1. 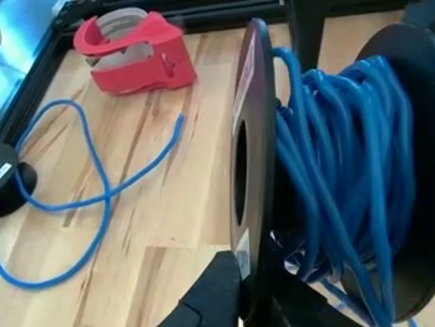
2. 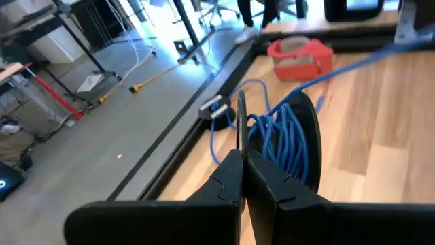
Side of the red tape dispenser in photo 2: right.
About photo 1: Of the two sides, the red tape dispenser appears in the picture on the left.
